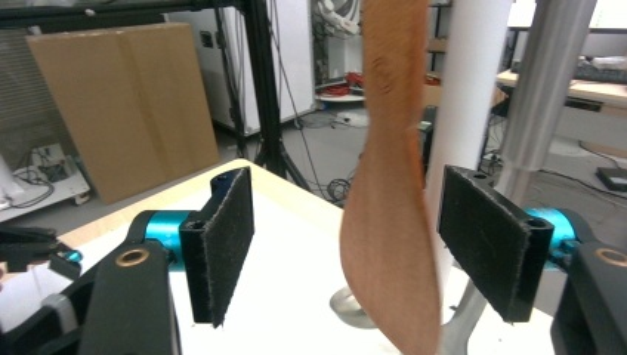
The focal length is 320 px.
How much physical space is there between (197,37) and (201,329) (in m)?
2.288

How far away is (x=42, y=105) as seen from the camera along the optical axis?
2121 mm

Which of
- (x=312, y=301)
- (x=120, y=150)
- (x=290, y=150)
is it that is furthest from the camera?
(x=290, y=150)

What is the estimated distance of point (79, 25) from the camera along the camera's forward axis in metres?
1.635

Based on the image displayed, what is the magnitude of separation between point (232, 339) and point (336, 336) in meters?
0.129

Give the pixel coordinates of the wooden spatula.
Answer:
[388,184]

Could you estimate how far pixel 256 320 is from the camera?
42.1 cm

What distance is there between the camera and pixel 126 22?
68.91 inches

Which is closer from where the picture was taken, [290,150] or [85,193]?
[85,193]

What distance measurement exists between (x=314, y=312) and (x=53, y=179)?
2210 mm

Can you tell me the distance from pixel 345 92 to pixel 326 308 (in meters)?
2.811

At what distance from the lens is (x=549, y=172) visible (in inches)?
74.38

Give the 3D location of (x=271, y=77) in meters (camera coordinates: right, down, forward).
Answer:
(-0.194, -0.458, 1.474)

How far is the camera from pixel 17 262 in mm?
356

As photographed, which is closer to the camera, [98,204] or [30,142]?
[98,204]

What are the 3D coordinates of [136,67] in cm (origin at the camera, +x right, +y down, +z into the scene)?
(-95.1, -59.2, 171.5)

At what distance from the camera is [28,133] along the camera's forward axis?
2116mm

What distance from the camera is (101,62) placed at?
5.263ft
